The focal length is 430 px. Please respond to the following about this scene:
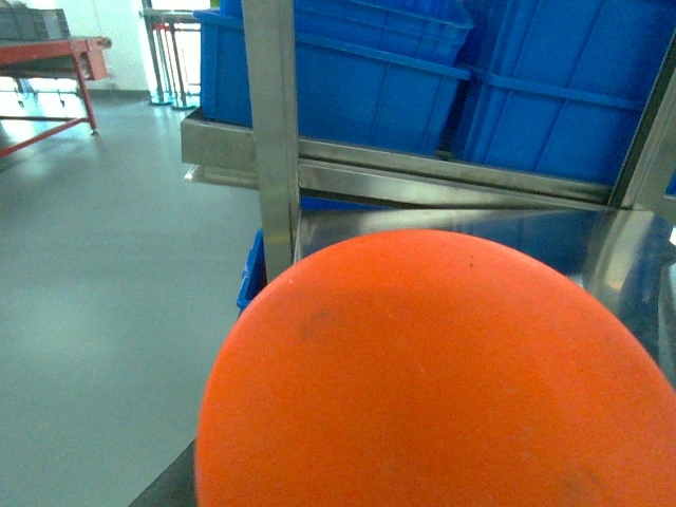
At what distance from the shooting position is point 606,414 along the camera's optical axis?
6.5 cm

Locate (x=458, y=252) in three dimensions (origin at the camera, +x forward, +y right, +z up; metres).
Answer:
(0.085, 0.023, 0.002)

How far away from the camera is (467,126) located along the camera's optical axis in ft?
2.558

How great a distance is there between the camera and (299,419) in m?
0.066

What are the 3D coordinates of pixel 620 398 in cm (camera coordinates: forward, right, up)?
(6.6, 4.3, -2.1)

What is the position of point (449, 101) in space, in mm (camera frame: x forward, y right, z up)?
(768, 187, 294)

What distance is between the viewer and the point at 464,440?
2.46 inches

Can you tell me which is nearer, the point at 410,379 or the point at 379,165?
the point at 410,379

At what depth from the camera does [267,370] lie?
71 millimetres

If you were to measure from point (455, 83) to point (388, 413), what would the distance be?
79.0cm

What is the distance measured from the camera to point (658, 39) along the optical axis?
0.676m

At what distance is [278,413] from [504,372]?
3.6 centimetres

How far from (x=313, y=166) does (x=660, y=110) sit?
1.797 feet

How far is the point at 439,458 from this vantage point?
61mm

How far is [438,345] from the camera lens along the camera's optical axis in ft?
0.230

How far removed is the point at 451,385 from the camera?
6.7 cm

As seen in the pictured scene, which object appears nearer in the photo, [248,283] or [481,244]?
[481,244]

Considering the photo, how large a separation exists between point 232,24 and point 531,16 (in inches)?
18.37

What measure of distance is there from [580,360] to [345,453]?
4.1 centimetres

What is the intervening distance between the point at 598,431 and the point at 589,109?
32.47 inches

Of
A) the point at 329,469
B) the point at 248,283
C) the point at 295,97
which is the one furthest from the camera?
the point at 248,283

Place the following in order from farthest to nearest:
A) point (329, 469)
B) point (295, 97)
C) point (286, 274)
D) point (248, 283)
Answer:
point (248, 283) > point (295, 97) > point (286, 274) > point (329, 469)
